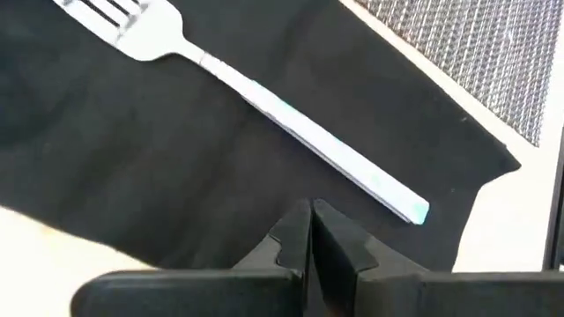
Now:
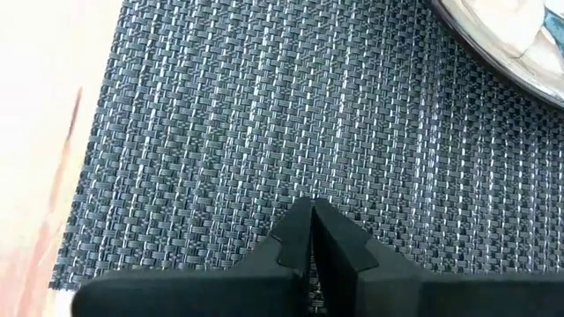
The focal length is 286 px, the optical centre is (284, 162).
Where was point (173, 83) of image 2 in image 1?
out of view
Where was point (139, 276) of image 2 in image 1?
on the gripper
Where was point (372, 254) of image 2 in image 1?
on the gripper
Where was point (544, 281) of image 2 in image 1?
on the gripper
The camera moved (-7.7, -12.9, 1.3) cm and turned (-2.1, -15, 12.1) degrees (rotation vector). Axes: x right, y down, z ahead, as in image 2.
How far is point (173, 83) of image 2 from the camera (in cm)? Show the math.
Same point in image 1: out of view, so can't triangulate
Depth ≈ 9.4 cm
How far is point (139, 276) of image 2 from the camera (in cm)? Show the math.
Same point in image 1: it moves with the camera, so can't triangulate
Depth ≈ 3.5 cm
